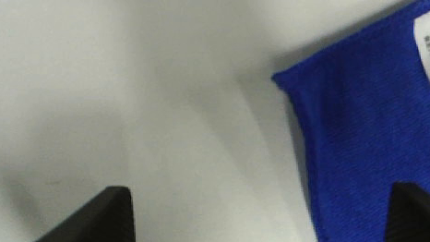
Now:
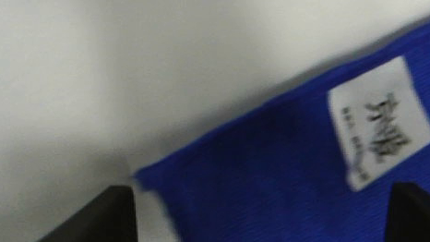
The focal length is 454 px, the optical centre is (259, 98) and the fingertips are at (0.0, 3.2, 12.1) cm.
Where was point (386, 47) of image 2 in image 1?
out of view
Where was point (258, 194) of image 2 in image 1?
[357, 110]
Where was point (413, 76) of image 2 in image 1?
out of view
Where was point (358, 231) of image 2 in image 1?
out of view
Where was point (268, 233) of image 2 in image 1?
[365, 142]
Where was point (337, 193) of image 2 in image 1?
[421, 110]
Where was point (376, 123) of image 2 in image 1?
out of view
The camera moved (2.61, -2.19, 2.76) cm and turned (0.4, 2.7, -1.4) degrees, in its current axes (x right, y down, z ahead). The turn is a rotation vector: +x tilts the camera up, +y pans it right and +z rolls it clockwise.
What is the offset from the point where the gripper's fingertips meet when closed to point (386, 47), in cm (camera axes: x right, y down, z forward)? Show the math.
Same point in image 1: out of view, so can't triangulate
Depth ≈ 13.8 cm
Right of the camera = (x − centre x) × depth / focal length = (386 − 259) × 13.8 / 454 = 3.9 cm
Down from the camera = (y − centre y) × depth / focal length = (47 − 98) × 13.8 / 454 = -1.6 cm
Offset = (right, down, depth) − fingertips = (3.9, -1.6, 13.8) − (0.0, 3.2, 12.1) = (3.9, -4.8, 1.7) cm
Would the fingertips close on that exact spot? no
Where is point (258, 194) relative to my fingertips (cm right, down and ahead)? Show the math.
Same point in image 1: (357, 110)
Lens distortion: small
Without the rotation = (357, 110) rotated by (-0.4, -2.7, 1.4) degrees = (334, 115)
Shift in y = 115 − 194 = -79 px
Pixels from centre = 115 − 98 = 17 px
Depth = (focal length × move down − pixels from centre × move ahead) / shift = (454 × (-2.19) − 17 × 2.76) / (-79) = (-994.26 − 46.92) / (-79) = -1041.18 / (-79) = 13.2 cm
Right of the camera = (x − centre x) × depth / focal length = (258 − 259) × 13.2 / 454 = 0.0 cm
Down from the camera = (y − centre y) × depth / focal length = (194 − 98) × 13.2 / 454 = 2.8 cm
Offset = (right, down, depth) − fingertips = (0.0, 2.8, 13.2) − (0.0, 3.2, 12.1) = (0.0, -0.4, 1.1) cm
Would the fingertips close on that exact spot? maybe
